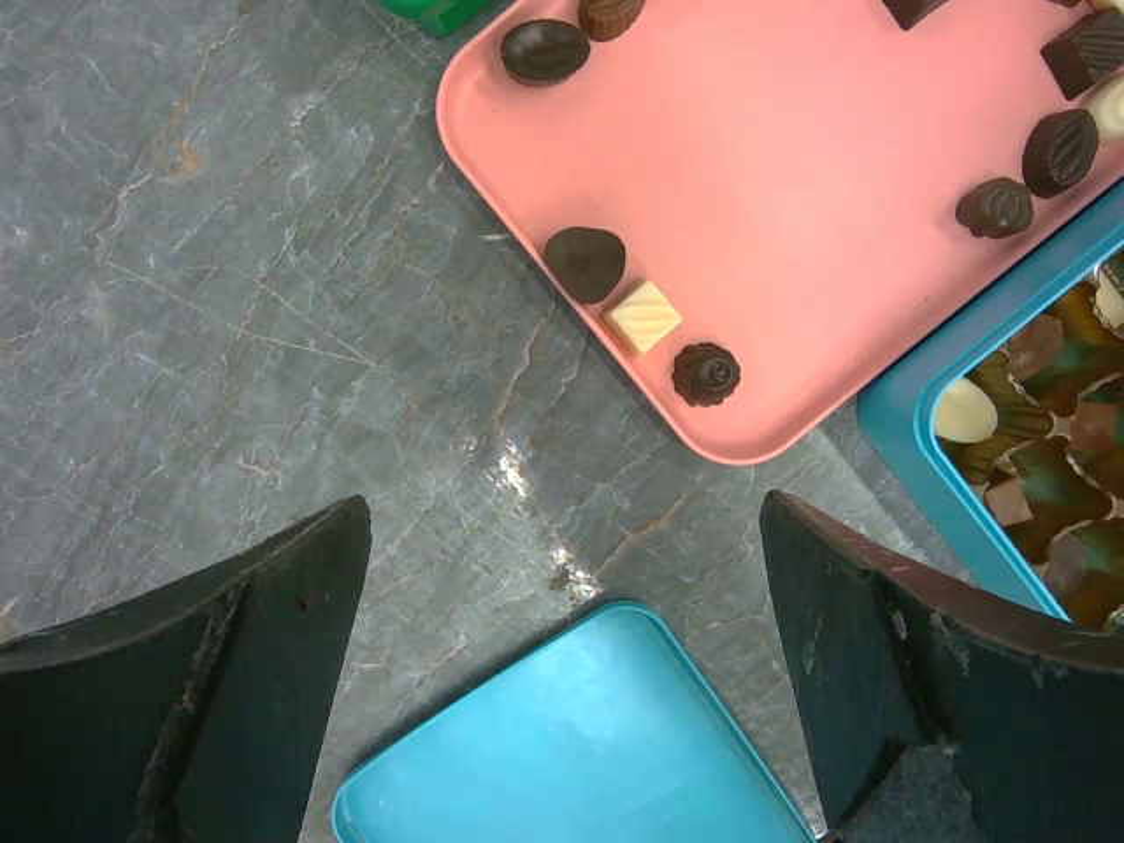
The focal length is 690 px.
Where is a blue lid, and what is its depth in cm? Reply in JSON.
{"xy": [603, 738], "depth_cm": 32.9}
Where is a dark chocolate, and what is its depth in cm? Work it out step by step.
Pixel: (996, 209)
Opposite edges: (985, 183), (1004, 238)
Size in the image = √((1004 - 985)² + (238 - 183)²) = 58 px
Physical size ≈ 2.5 cm
Distance = focal length · physical size / size in the image = 690 · 2.5 / 58 = 29.7 cm
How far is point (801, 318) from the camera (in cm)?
31.0
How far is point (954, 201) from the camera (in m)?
0.305
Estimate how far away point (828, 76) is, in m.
0.299
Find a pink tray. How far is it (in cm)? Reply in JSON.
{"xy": [778, 153], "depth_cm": 30.2}
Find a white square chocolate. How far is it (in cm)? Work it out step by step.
Pixel: (645, 317)
Opposite edges: (620, 337), (666, 299)
Size in the image = √((666 - 620)² + (337 - 299)²) = 60 px
Physical size ≈ 2.5 cm
Distance = focal length · physical size / size in the image = 690 · 2.5 / 60 = 28.8 cm
